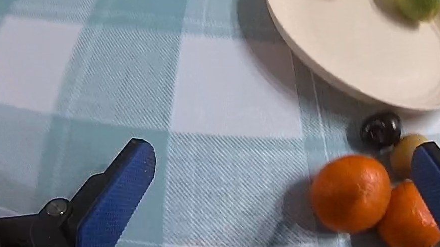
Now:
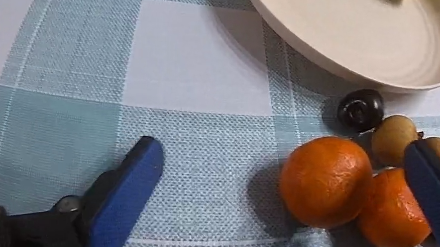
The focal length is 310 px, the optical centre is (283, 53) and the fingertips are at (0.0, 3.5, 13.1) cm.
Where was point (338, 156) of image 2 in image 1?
[360, 170]
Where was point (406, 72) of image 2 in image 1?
[423, 93]
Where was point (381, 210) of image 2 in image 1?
[398, 217]
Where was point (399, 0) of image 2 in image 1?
[416, 25]
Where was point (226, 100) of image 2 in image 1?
[262, 125]
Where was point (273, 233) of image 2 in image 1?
[304, 239]
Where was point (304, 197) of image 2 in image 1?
[330, 206]
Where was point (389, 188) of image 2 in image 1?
[404, 197]
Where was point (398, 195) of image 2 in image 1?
[412, 203]
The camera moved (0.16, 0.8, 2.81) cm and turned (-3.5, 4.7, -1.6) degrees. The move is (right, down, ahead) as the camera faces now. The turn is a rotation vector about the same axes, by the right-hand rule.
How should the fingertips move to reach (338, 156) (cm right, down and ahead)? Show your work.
Same point in image 1: (360, 170)
Lens distortion: too large to triangulate
Depth by eye ≈ 14.2 cm
Right of the camera ≈ 2.7 cm
Down from the camera ≈ 5.0 cm
From the fingertips = (right, down, depth) - fingertips = (2.7, 5.0, 14.2) - (0.0, 3.5, 13.1) = (2.7, 1.5, 1.1) cm
Would closing now pinch that exact spot? maybe
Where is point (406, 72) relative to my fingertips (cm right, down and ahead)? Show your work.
Same point in image 1: (423, 93)
Lens distortion: too large to triangulate
Depth by eye ≈ 25.7 cm
Right of the camera ≈ 10.8 cm
Down from the camera ≈ 1.7 cm
From the fingertips = (right, down, depth) - fingertips = (10.8, 1.7, 25.7) - (0.0, 3.5, 13.1) = (10.8, -1.8, 12.6) cm
Would closing now pinch that exact spot? no
